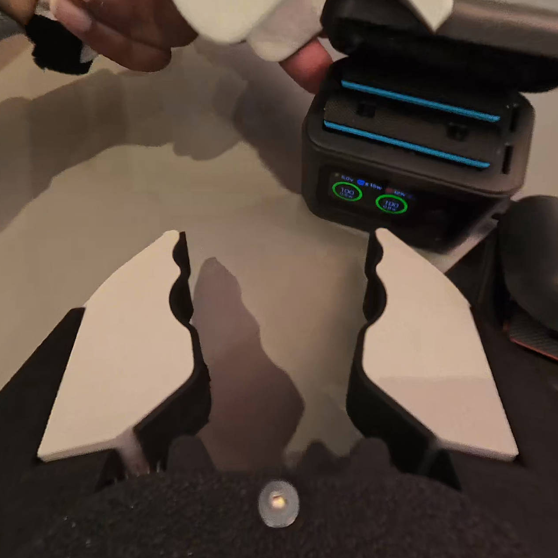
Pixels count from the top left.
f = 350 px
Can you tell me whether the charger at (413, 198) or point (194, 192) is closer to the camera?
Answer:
the charger at (413, 198)
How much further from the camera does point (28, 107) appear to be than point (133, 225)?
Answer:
27 millimeters
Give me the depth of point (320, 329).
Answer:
150 millimeters
